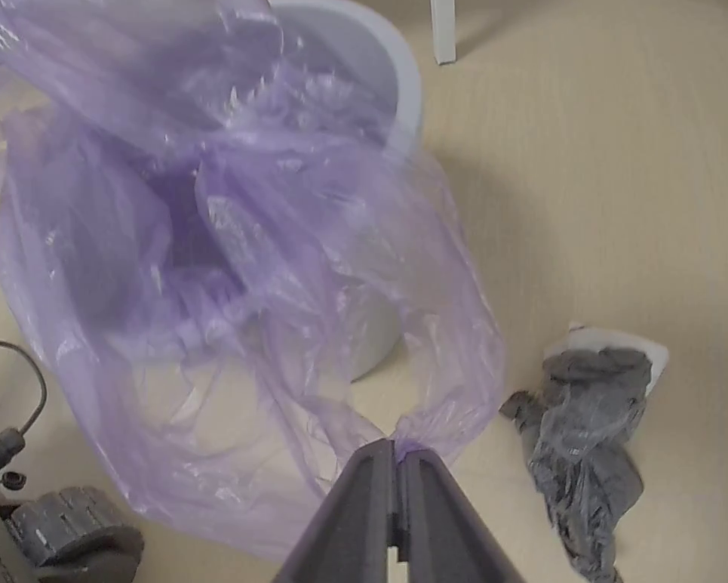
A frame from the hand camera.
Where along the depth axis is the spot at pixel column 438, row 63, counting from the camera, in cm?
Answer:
It's roughly 48.3 cm from the lens.
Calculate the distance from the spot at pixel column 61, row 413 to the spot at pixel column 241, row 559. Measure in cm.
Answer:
Close to 27.4 cm.
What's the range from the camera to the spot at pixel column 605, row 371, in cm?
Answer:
23.4 cm.
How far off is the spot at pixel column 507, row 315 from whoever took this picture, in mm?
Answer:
Somewhere near 343 mm.
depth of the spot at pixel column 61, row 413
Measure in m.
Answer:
0.390 m.
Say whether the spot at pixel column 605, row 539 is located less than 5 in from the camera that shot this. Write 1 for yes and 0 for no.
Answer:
0
